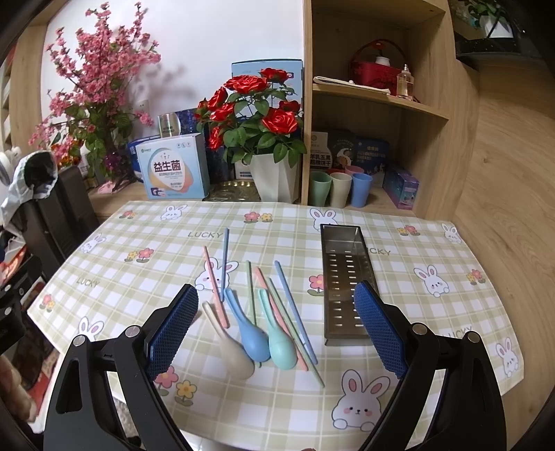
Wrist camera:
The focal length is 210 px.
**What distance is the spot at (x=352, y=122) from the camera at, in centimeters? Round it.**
about 77 cm

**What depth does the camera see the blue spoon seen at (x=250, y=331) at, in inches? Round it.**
about 12 in

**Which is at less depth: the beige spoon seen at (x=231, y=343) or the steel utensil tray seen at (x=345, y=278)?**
the beige spoon

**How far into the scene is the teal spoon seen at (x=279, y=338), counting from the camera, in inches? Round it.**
about 11 in

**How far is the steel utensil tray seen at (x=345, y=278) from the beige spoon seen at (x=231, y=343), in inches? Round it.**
about 10 in

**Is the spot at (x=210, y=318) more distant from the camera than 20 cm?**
yes

